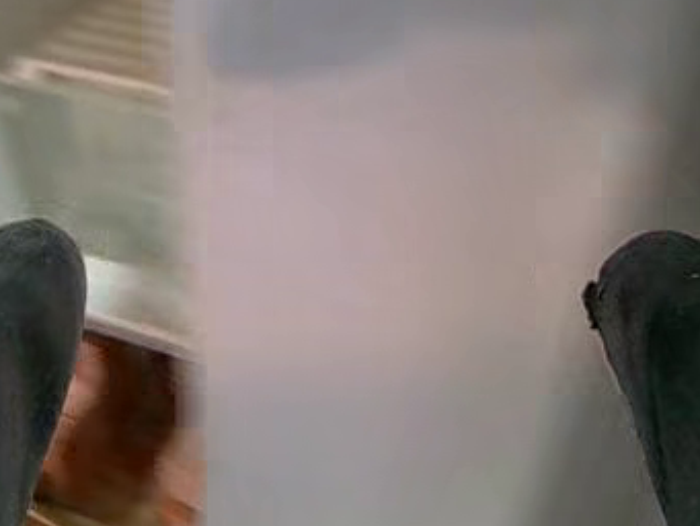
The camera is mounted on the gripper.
Estimate depth: the point at 107,206. (Unit: m) Leave out the unit.
Answer:
0.876
Report the depth value at the point at 659,309. (Unit: m) Leave out the unit.
Answer:
0.089
Less than 2 meters from the camera: is that where the point at 97,473 is? Return a boolean.
Answer:
True
Could you estimate how far the point at 27,344 is from the camera, in m? Leave out the unit.
Answer:
0.080
Please report the distance between the lens and the point at 118,422. (Unit: m) Leave out the unit.
Answer:
0.969
How do the point at 177,469 and the point at 639,364 compare, which is closer to the camera?
Answer:
point at 639,364
